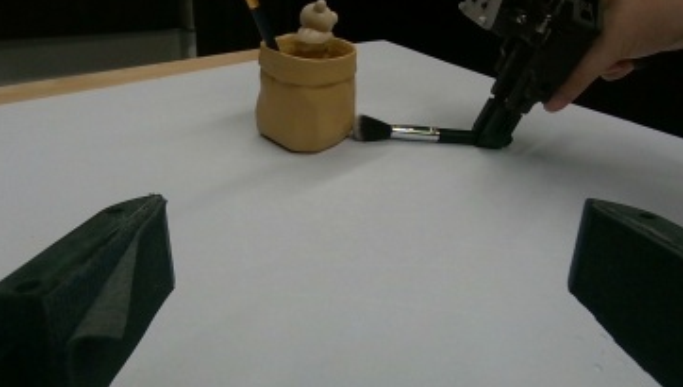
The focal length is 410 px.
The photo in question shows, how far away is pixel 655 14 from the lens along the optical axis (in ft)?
0.961

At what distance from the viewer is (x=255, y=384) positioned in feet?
0.555

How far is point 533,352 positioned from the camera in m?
0.203

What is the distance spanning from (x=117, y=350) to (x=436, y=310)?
0.578 feet

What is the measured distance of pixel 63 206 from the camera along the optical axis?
242 mm

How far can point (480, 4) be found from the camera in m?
0.314

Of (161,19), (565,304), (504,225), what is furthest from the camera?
(161,19)

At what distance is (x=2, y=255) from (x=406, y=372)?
210 millimetres

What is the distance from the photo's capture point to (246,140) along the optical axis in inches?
13.41

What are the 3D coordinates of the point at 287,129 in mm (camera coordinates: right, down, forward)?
(-42, -50, 319)

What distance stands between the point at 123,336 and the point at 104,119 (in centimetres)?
32.6

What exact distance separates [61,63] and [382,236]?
1674mm

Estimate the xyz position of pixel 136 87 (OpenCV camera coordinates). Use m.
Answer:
(-0.204, -0.105, 0.400)

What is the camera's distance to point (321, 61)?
0.290m

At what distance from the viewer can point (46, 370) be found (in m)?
0.054

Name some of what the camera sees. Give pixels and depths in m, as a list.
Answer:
- brush (414,133): 0.375 m
- cup (306,97): 0.302 m

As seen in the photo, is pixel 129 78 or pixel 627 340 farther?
pixel 129 78

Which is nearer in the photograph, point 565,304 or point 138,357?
point 138,357
